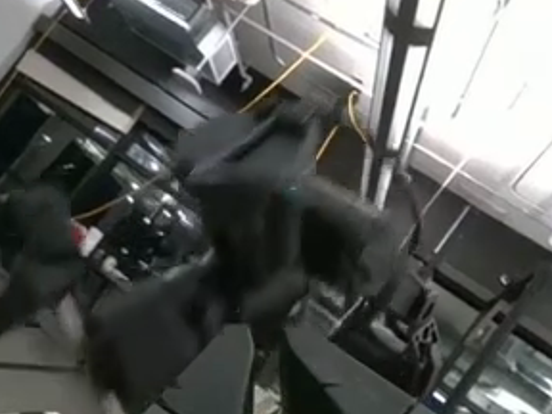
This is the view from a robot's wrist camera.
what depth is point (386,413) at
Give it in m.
0.071 m
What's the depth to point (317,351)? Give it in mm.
93 mm
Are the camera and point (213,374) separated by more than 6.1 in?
no
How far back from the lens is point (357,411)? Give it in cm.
7.2 cm
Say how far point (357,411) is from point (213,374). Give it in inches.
0.8 in
